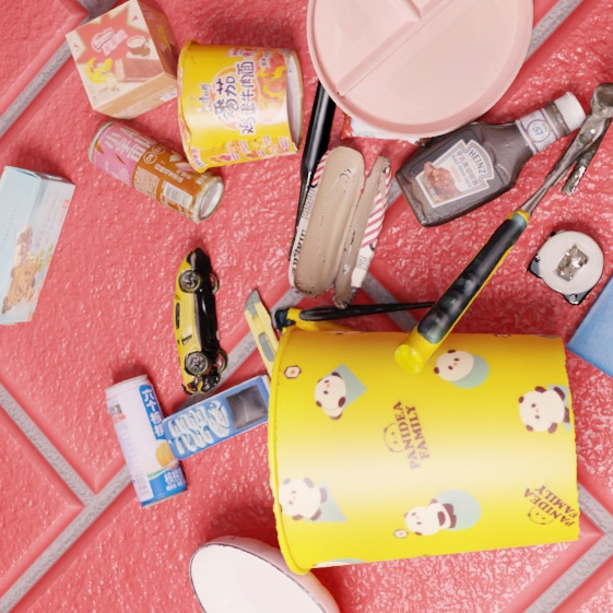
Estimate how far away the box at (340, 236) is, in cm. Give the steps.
Edges: (355, 149), (314, 297)
Physical span ~ 15.9 cm
Span in the image = sqrt((355 - 314)**2 + (297 - 149)**2) = 154 px
Focal length ~ 1000 px
Depth = focal length * physical span / span in the image = 1000 * 15.9 / 154 = 103.2 cm
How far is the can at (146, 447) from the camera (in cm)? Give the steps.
Edges: (122, 381), (164, 499)
Physical span ~ 13.6 cm
Span in the image = sqrt((164 - 122)**2 + (499 - 381)**2) = 125 px
Depth = focal length * physical span / span in the image = 1000 * 13.6 / 125 = 108.8 cm
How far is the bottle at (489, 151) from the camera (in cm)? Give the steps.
Edges: (406, 200), (582, 107)
Physical span ~ 20.1 cm
Span in the image = sqrt((582 - 406)**2 + (200 - 107)**2) = 199 px
Depth = focal length * physical span / span in the image = 1000 * 20.1 / 199 = 101.0 cm
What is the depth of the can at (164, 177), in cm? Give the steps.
Edges: (93, 136), (218, 204)
Physical span ~ 15.6 cm
Span in the image = sqrt((218 - 93)**2 + (204 - 136)**2) = 142 px
Depth = focal length * physical span / span in the image = 1000 * 15.6 / 142 = 109.9 cm
